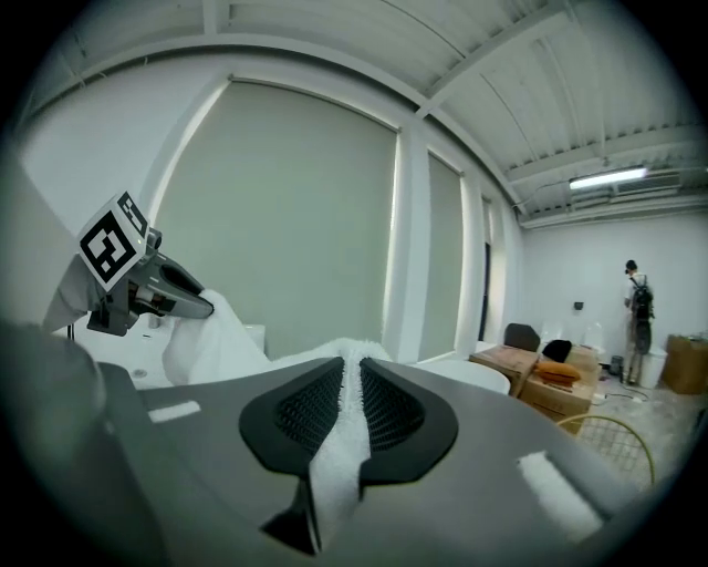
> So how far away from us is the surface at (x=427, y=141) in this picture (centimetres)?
Approximately 120.1 cm.
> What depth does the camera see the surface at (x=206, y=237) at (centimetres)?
Approximately 68.3 cm.
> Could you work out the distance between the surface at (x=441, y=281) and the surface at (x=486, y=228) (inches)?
Approximately 54.4 in.
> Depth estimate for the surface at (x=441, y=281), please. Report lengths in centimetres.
Approximately 144.8 cm.
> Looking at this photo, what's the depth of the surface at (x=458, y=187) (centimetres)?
Approximately 164.5 cm.
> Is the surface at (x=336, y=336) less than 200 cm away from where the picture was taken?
Yes.
